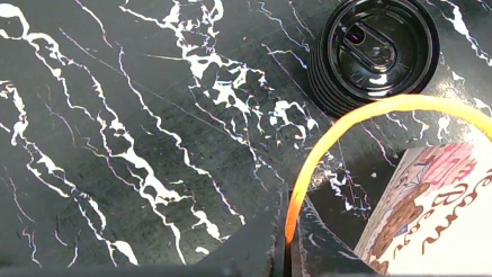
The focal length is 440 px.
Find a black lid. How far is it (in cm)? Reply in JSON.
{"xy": [377, 51], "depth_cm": 34.2}
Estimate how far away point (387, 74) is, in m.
0.341
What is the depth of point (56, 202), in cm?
37.3
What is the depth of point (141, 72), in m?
0.388
